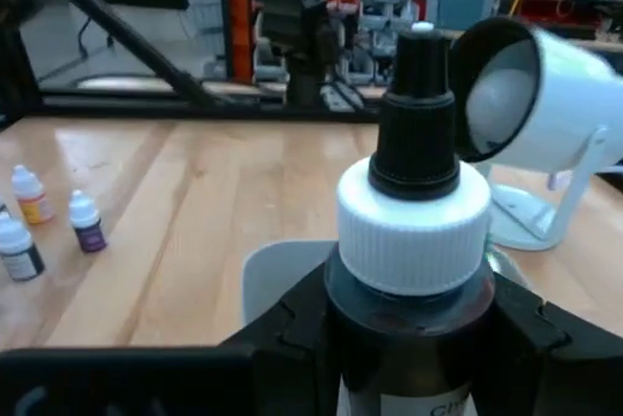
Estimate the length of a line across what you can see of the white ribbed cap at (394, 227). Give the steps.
Real span ≈ 2.8 cm
Opposite edges: (338, 224), (487, 232)
Span in the image = √((487 − 338)² + (232 − 224)²) = 149 px
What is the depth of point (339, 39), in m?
0.543
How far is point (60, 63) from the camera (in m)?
3.461
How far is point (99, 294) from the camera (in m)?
0.264
